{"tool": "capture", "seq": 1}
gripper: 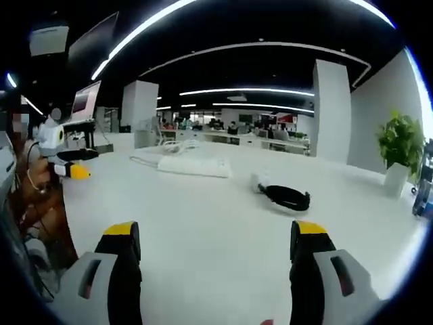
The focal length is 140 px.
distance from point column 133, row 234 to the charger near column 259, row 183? 0.256 m
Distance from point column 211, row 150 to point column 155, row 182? 0.500 m
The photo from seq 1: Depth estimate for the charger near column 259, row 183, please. 0.287 m
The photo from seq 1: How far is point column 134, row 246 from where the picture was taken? 0.070 m
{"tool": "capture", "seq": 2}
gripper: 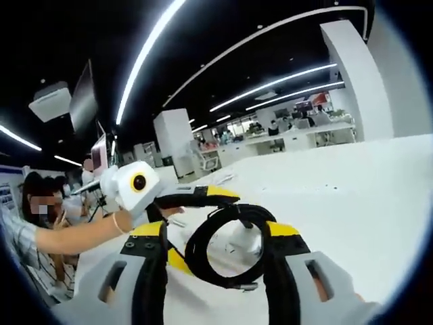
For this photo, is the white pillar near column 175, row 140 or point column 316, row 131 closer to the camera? Point column 316, row 131
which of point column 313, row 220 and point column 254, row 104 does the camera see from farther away Point column 254, row 104
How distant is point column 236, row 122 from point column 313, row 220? 5.206 m
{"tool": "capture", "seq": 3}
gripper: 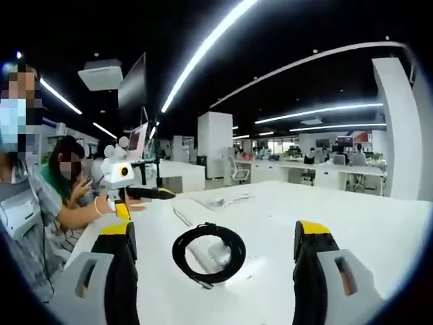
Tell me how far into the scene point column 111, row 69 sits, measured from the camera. 1.681 m
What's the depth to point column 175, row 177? 2.108 m
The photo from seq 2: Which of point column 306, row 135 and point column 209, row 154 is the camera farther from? Point column 209, row 154
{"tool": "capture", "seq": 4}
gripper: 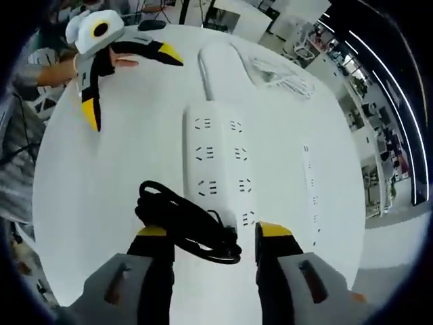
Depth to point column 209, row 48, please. 0.313 m
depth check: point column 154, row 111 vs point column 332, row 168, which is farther Point column 332, row 168
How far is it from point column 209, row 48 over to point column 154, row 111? 0.271 m
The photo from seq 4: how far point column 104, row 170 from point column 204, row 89 0.227 m
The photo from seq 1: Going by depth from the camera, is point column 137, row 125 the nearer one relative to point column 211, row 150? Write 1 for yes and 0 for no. 0
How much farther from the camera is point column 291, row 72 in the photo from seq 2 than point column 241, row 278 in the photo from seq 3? 3.159 m
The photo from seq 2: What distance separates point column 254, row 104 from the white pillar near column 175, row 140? 3.177 m
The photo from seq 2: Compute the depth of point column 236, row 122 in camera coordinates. 5.146 m
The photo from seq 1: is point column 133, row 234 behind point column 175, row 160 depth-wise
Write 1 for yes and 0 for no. 0
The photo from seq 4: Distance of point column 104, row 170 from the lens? 0.163 m
